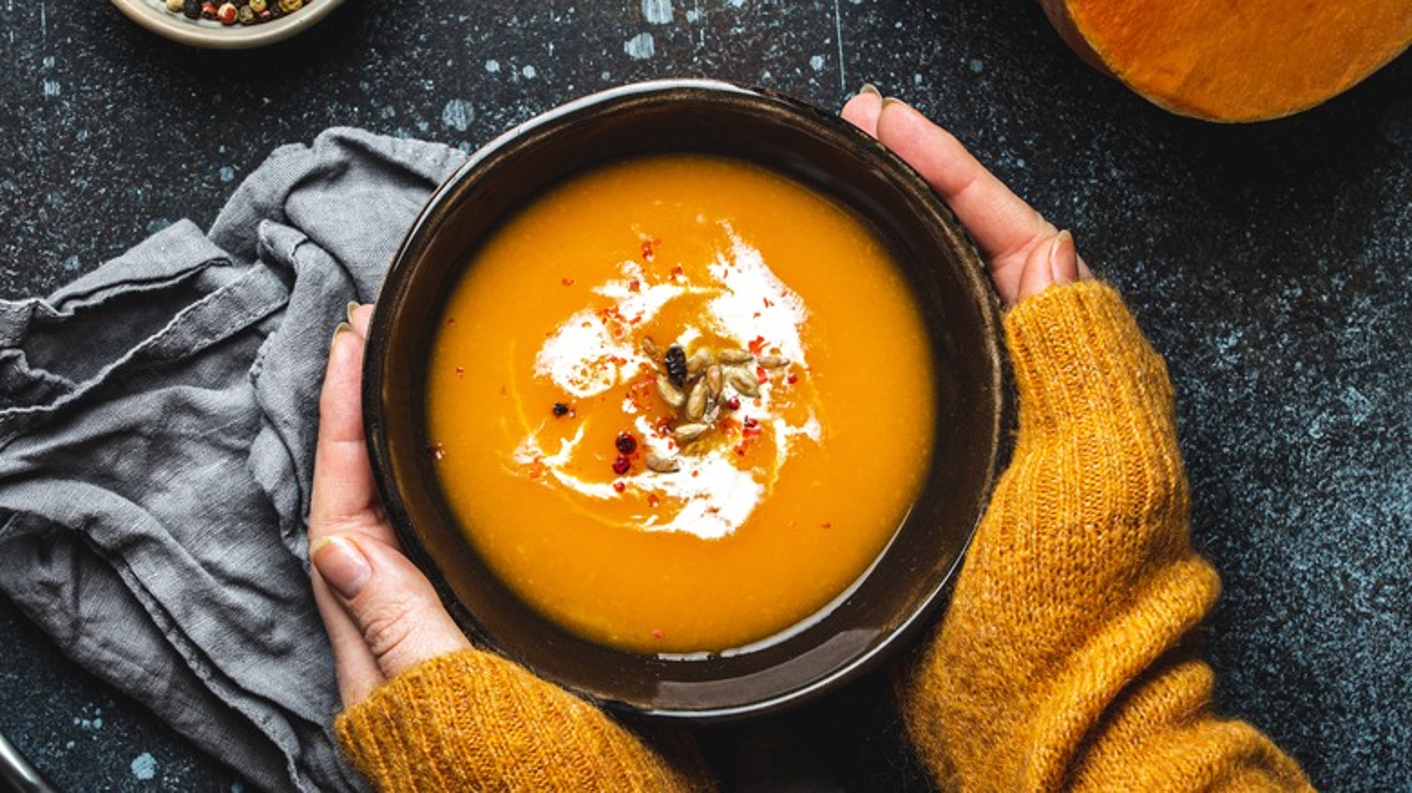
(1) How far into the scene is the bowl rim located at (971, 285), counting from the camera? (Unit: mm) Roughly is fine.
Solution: It's roughly 574 millimeters from the lens.
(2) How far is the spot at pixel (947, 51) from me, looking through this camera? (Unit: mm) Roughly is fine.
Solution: Somewhere near 667 millimeters.
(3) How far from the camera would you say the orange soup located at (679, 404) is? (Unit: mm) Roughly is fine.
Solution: Its depth is about 571 millimeters.
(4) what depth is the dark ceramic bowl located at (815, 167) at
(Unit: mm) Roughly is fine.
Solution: I'd estimate 587 millimeters.
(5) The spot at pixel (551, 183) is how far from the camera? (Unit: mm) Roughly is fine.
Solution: Around 591 millimeters.
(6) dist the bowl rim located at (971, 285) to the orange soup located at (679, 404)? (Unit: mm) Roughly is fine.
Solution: I'd say 88 millimeters.
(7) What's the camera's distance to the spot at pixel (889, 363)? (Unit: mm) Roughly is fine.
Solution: Somewhere near 589 millimeters.
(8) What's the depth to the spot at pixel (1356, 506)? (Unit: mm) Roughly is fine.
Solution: Approximately 667 millimeters.
